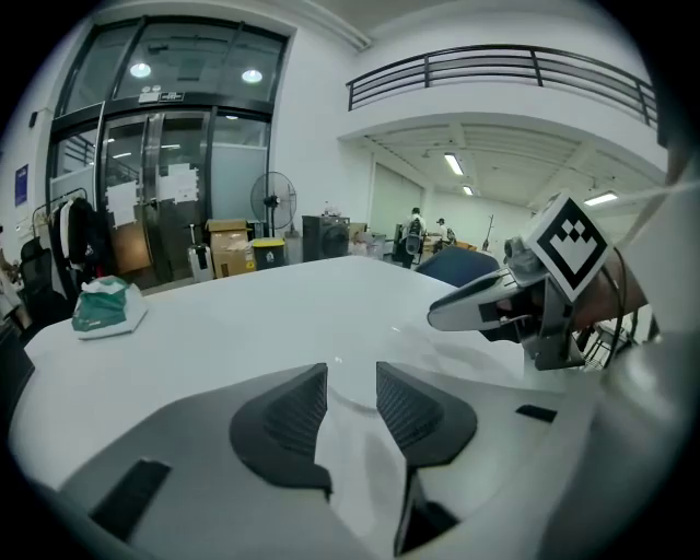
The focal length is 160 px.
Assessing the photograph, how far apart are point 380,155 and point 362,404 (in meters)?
4.60

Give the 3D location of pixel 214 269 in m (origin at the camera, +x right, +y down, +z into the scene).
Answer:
(-1.591, -0.154, 1.646)

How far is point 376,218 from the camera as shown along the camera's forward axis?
4.06 m

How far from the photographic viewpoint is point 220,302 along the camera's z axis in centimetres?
27.9

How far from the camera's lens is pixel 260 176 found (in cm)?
215.4

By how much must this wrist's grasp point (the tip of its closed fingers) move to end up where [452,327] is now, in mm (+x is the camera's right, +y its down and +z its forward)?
(105, -4, 50)

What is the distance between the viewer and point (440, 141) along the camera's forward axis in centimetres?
236.5

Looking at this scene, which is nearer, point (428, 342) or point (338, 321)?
point (428, 342)

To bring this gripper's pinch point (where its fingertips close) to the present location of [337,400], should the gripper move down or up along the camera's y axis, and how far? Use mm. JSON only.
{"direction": "down", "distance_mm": 65}

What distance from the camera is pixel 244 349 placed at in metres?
0.19

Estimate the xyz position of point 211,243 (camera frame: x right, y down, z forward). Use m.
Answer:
(-1.734, -0.496, 1.707)

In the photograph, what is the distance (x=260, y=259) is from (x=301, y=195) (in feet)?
4.48

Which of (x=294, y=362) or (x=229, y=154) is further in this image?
(x=229, y=154)

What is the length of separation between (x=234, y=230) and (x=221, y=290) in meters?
2.10

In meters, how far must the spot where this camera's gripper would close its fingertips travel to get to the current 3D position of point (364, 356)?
0.10

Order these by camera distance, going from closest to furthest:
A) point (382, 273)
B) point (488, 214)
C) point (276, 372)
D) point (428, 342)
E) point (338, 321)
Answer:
point (276, 372)
point (428, 342)
point (338, 321)
point (382, 273)
point (488, 214)

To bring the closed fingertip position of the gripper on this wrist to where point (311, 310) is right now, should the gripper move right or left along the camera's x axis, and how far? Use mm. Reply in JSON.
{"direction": "left", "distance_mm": 76}

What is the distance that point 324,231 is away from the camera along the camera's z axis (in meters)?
2.29

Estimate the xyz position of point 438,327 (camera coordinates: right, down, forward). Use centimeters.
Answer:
(10.2, 5.2, 17.3)

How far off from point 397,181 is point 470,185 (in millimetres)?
2371

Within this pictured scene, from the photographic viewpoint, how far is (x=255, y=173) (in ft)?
7.04

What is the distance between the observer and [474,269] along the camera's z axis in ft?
2.14

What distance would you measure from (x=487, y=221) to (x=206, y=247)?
7013mm

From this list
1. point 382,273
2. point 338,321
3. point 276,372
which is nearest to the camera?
point 276,372

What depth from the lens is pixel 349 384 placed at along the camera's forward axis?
0.16m

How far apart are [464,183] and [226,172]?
607.9 cm

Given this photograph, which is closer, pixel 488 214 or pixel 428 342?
pixel 428 342
